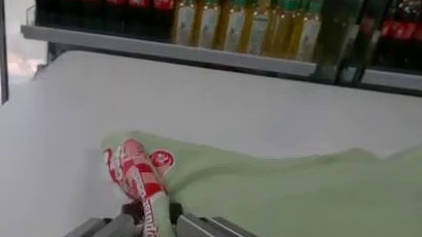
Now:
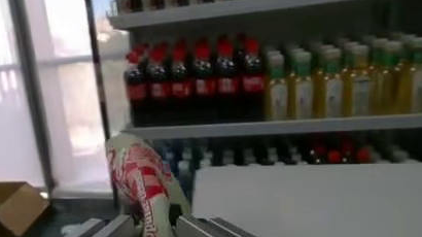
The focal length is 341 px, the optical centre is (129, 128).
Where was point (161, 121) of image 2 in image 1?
[65, 23]
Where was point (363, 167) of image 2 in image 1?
[224, 73]
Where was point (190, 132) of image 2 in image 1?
[93, 40]
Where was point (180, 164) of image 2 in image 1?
hidden
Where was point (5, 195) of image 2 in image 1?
out of view
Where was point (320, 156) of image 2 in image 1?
hidden
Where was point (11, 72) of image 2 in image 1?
out of view
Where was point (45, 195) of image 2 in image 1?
out of view
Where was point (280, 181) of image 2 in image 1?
[143, 71]
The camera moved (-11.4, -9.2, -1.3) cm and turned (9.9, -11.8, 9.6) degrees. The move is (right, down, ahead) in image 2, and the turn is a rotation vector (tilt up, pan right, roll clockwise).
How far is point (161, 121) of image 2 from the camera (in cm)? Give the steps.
Same point in image 1: (65, 23)
Lens distortion: small
With the camera's turn undone = (65, 23) rotated by (-9.9, 11.8, -9.6) degrees = (126, 92)
Disparity in x = 126 - 161 = -35 px
Pixels from centre = 126 - 129 = -3 px
Depth = (focal length * move right - pixels from centre * move ahead) / disparity = (341 * (-11.4) - (-3) * (-1.3)) / (-35) = (-3887.4 - 3.9) / (-35) = -3891.3 / (-35) = 111.2 cm
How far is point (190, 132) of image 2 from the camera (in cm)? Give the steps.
Same point in image 1: (93, 40)
Lens distortion: small
With the camera's turn undone = (93, 40) rotated by (-9.9, 11.8, -9.6) degrees = (154, 102)
Disparity in x = 154 - 190 = -36 px
Pixels from centre = 154 - 129 = 25 px
Depth = (focal length * move right - pixels from centre * move ahead) / disparity = (341 * (-11.4) - 25 * (-1.3)) / (-36) = (-3887.4 - (-32.5)) / (-36) = -3854.9 / (-36) = 107.1 cm
